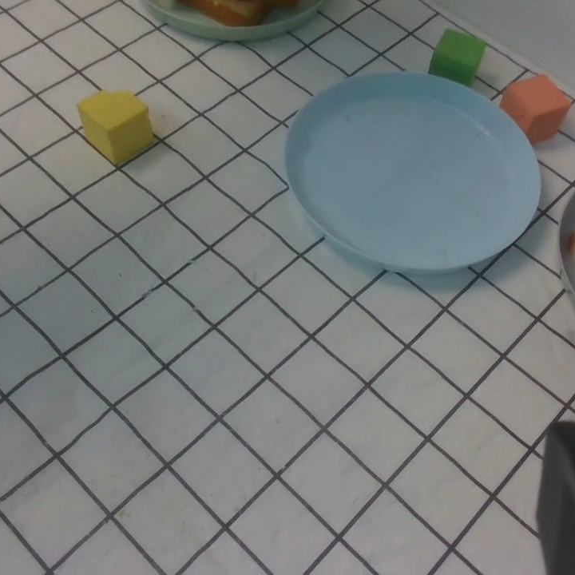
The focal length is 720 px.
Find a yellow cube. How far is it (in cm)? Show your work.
Position in the image: (113, 110)
Edges: (101, 92), (133, 155)
Size in the image = √((133 - 101)² + (155 - 92)²) = 71 px
Actual size ≈ 4.8 cm
Depth = focal length × actual size / size in the image = 720 × 4.8 / 71 = 48.7 cm
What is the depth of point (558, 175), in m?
0.56
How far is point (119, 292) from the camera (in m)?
0.47
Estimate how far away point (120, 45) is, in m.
0.60
